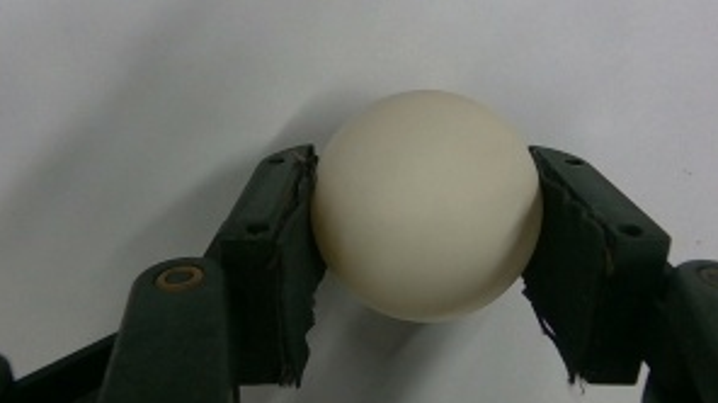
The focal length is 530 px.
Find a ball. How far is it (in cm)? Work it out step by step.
Pixel: (425, 205)
Edges: (346, 124), (509, 287)
Size in pixels = √((509 - 346)² + (287 - 124)²) = 231 px
Actual size ≈ 3.6 cm
Distance = focal length · actual size / size in pixels = 530 · 3.6 / 231 = 8.3 cm
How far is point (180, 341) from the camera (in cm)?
5.9
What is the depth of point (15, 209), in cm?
10.7
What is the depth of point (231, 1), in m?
0.11
